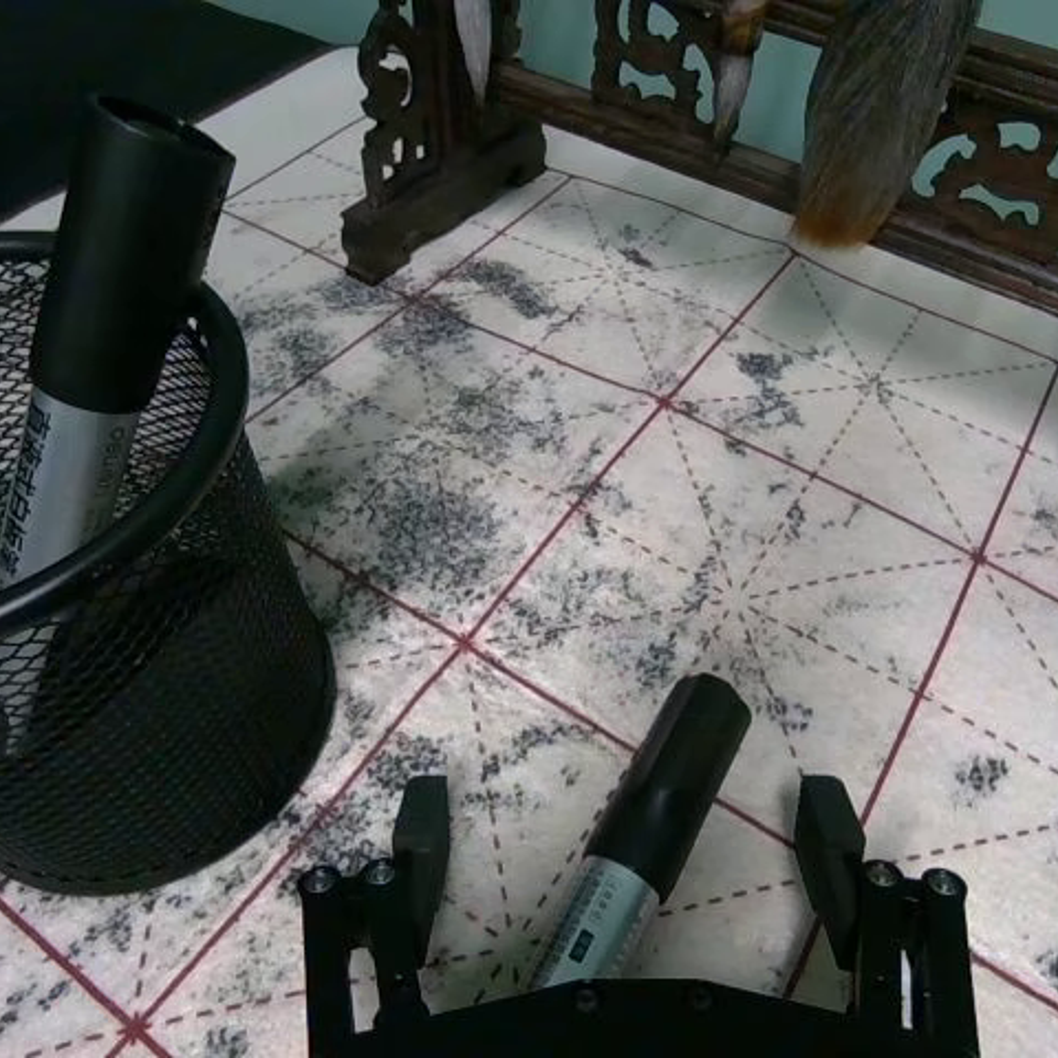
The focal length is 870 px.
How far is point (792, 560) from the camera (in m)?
0.23
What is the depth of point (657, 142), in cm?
25.6
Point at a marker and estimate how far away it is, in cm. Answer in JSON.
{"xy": [640, 847], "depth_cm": 17.0}
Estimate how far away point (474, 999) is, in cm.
16.6
